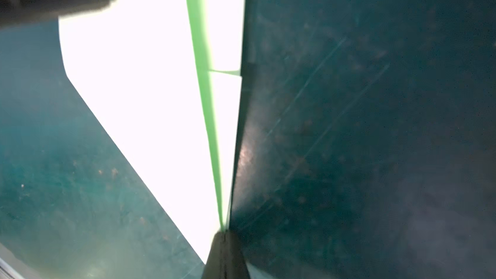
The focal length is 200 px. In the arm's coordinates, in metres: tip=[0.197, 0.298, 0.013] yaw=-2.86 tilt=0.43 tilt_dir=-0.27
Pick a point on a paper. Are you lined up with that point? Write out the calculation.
Paper: pixel (144, 88)
Where the gripper would land: (221, 236)
Gap right in the picture ~ -0.037 m
Gap up in the picture ~ 0.068 m
Picture right, in the arm's axes = (cos(yaw), sin(yaw)) = (cos(-2.86), sin(-2.86)) = (-0.961, -0.278)
Picture up, in the arm's axes = (-sin(yaw), cos(yaw)) = (0.278, -0.961)
Move = gap right * picture right + gap up * picture up = -0.037 * (-0.961, -0.278) + 0.068 * (0.278, -0.961) = (0.054, -0.055) m
Target = tip + move = (0.197, 0.298) + (0.054, -0.055) = (0.251, 0.243) m
Distance to move = sqrt(0.054**2 + (-0.055)**2) = 0.077 m
Lined up (within 0.02 m)? 0.077 >= 0.02, so no
